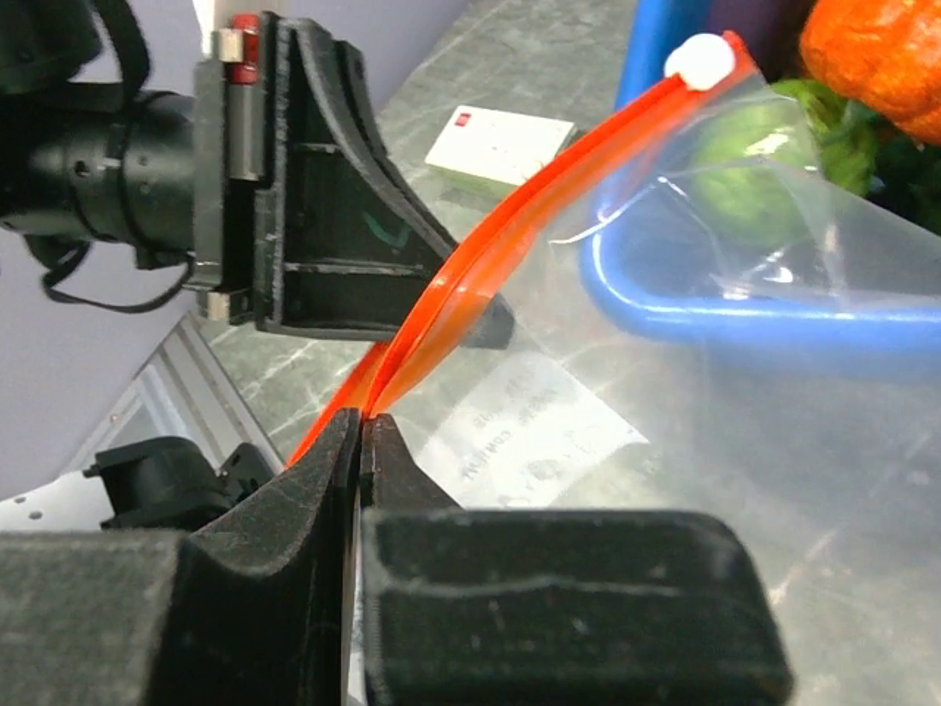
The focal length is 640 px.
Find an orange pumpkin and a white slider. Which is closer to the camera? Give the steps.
Orange pumpkin: pixel (916, 61), depth ≈ 21.1 cm
White slider: pixel (696, 61), depth ≈ 17.9 cm
Compare the depths: 17.9 < 21.1
Closer to the camera: white slider
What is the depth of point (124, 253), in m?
0.592
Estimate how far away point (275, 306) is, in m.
0.214
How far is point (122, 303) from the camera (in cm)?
62.0
